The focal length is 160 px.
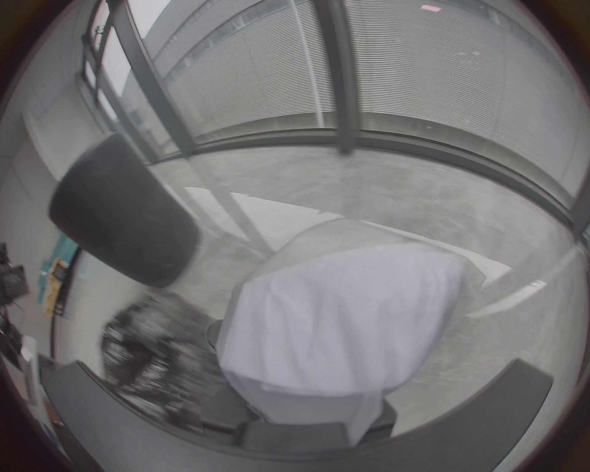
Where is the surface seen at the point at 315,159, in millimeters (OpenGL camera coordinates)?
(91, 342, -662)

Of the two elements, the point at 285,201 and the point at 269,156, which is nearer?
the point at 285,201

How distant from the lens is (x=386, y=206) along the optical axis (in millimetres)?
423

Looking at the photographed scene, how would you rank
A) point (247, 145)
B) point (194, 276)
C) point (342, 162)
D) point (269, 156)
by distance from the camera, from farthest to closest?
point (247, 145), point (269, 156), point (342, 162), point (194, 276)

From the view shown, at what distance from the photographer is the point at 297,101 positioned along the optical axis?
65.2cm

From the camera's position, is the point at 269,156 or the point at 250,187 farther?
the point at 269,156

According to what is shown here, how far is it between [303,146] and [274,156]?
164 millimetres

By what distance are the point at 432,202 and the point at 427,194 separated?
0.039 meters

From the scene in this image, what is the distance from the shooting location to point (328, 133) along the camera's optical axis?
69.4cm

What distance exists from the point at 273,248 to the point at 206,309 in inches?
10.21

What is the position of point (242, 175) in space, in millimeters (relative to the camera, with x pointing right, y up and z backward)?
(-261, 298, -736)

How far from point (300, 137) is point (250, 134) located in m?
0.421

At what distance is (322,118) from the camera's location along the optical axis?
68.1cm

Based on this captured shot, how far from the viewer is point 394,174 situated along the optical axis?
0.492 m

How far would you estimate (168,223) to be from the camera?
1.290ft

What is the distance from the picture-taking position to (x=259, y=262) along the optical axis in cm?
43.2

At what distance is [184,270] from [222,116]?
3.501 ft

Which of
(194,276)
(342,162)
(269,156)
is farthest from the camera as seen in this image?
(269,156)

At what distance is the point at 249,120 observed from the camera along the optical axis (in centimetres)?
85.7

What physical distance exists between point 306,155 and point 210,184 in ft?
1.749

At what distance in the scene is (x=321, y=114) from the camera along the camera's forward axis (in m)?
0.665

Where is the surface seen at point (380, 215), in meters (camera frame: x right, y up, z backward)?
(0.241, 0.057, -0.410)
